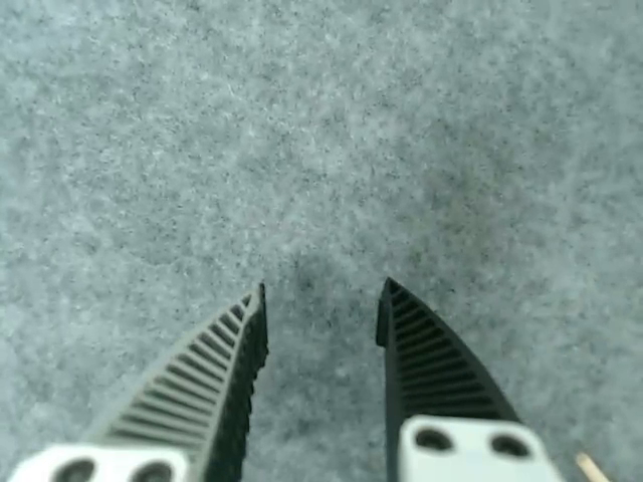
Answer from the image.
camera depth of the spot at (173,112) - 15.0 cm
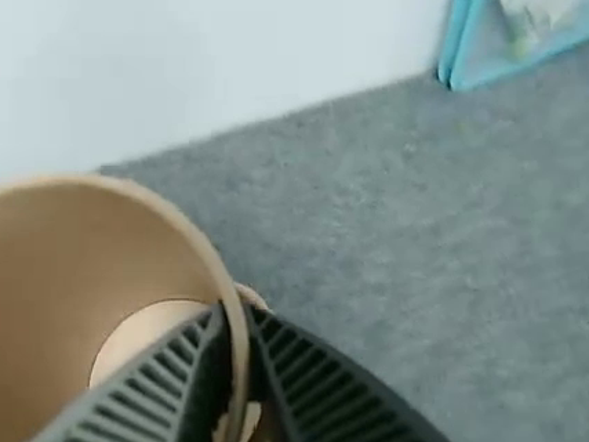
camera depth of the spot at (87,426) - 9.0 cm
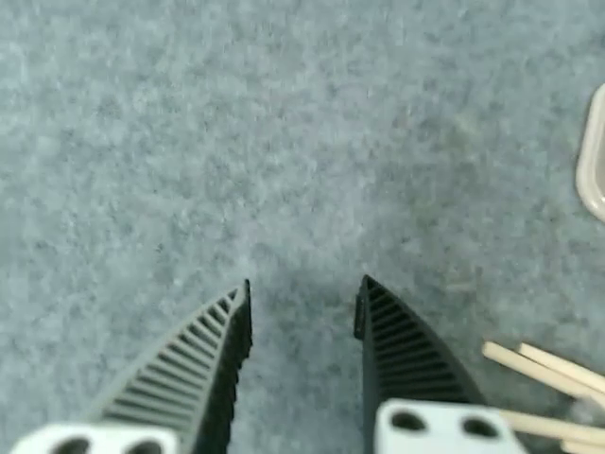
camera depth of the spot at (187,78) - 19.0 cm
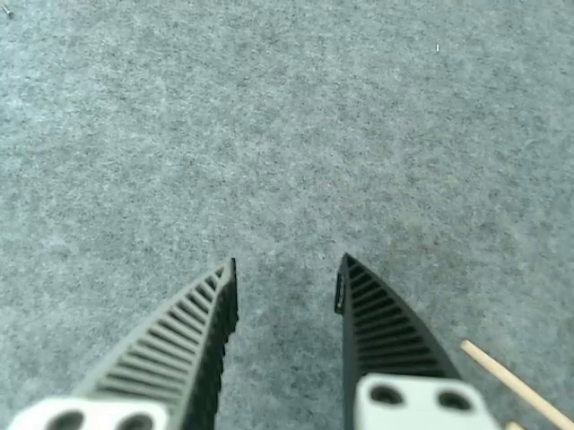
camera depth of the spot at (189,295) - 11.0 cm
